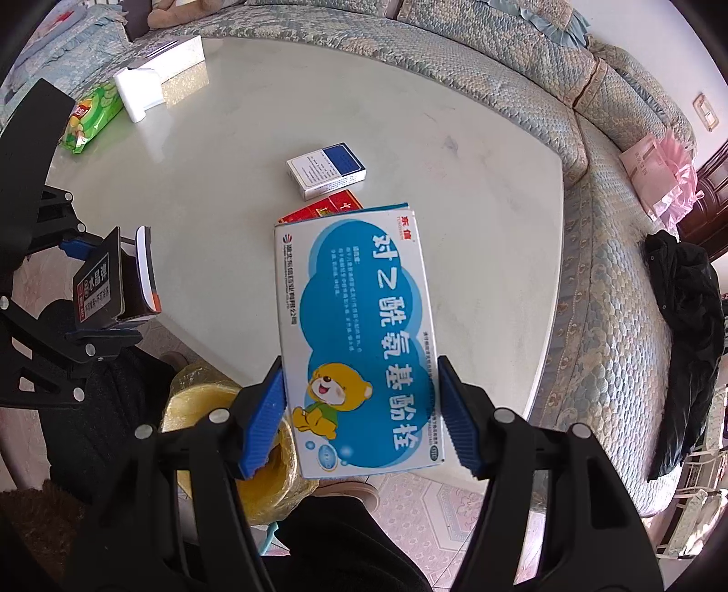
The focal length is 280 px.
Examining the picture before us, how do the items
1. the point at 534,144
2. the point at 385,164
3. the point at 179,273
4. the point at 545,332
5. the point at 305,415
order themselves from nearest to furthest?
the point at 305,415 < the point at 179,273 < the point at 545,332 < the point at 385,164 < the point at 534,144

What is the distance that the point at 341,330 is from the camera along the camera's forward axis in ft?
0.342

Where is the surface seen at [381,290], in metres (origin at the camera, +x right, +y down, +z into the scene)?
(0.006, -0.001, 0.106)

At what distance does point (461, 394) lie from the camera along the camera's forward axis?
0.084 meters

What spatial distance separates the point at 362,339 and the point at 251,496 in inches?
19.02

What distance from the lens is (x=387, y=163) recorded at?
0.366 metres

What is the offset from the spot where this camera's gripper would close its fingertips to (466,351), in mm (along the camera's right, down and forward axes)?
(110, 28, 160)

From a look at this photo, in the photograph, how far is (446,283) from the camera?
314mm

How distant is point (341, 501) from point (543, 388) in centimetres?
50.7

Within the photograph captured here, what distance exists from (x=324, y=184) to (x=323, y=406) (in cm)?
27.5

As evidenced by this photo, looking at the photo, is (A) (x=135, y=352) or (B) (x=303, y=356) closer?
(B) (x=303, y=356)

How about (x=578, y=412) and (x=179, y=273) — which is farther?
(x=578, y=412)

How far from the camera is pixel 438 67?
651 mm

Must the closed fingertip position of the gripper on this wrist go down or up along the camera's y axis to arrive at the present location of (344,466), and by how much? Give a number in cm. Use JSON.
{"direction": "down", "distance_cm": 3.2}

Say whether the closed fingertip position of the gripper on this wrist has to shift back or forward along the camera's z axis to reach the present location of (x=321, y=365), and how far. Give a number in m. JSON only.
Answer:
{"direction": "back", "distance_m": 0.026}

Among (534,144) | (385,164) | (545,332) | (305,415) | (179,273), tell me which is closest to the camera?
(305,415)

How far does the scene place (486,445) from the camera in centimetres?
6.4

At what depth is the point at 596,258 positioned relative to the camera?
0.504 meters

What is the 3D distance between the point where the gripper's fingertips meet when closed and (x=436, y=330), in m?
0.180

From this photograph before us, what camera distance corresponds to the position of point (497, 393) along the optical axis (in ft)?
0.910

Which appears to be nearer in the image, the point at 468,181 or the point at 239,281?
the point at 239,281

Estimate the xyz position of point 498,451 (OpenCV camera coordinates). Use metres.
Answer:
(0.036, 0.043, 0.060)

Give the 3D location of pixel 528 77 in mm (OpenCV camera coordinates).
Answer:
(733, -966, 811)

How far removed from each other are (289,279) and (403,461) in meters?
0.086

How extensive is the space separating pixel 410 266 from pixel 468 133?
460 millimetres

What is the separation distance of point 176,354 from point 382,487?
26.13 inches

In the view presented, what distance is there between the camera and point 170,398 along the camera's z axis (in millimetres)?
366
